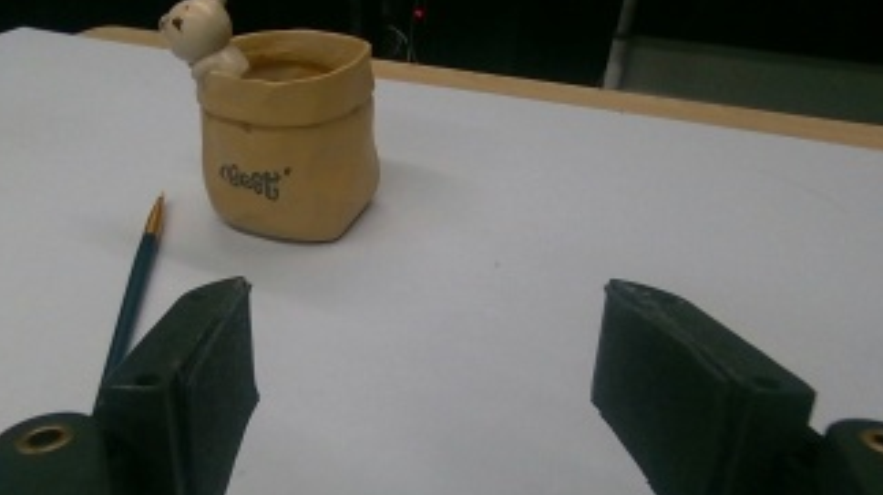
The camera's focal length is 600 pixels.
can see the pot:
yes
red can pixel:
no red can in this image
